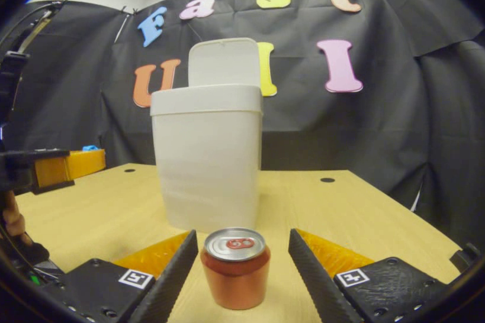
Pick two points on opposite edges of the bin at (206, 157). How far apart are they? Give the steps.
Physical size ≈ 19.1 cm
Edge pixels: (153, 140), (262, 132)
Apparent size = √((262 - 153)² + (140 - 132)²) = 109 px
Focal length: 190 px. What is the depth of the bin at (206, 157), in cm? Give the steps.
Distance from the camera = focal length · physical size / apparent size = 190 · 19.1 / 109 = 33.3 cm
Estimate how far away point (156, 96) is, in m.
0.291
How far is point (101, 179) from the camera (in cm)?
62.9
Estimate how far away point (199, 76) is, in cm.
45.5
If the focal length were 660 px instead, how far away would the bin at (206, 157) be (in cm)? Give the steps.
Distance from the camera = focal length · physical size / apparent size = 660 · 19.1 / 109 = 115.7 cm
